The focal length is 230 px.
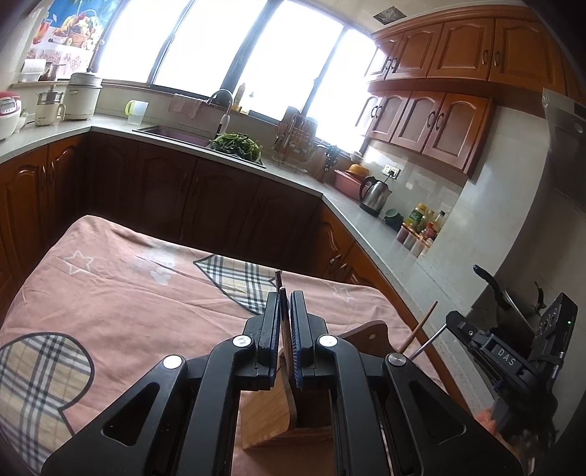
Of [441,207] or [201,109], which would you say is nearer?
[441,207]

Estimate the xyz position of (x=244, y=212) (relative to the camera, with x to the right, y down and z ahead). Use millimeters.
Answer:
(-206, -153, 1229)

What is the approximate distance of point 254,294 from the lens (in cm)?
40.5

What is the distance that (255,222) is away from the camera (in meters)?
1.271

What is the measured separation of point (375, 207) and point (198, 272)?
1244 mm

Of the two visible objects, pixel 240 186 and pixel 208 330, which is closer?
pixel 208 330

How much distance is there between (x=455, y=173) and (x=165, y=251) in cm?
126.3

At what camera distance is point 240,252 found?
1359 mm

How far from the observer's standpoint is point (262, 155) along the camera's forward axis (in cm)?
150.8

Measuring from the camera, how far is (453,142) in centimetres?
73.8

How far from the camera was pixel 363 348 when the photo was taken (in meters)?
0.174

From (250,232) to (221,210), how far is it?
0.213 m

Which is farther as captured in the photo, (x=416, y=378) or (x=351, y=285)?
(x=351, y=285)

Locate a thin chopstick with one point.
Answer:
[282, 322]

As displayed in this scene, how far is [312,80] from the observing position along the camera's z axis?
4.999 feet

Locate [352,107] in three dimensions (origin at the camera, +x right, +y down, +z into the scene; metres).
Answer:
(0.605, -1.143, 1.633)

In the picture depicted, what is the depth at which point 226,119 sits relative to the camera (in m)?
1.307

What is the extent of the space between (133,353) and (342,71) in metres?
2.179
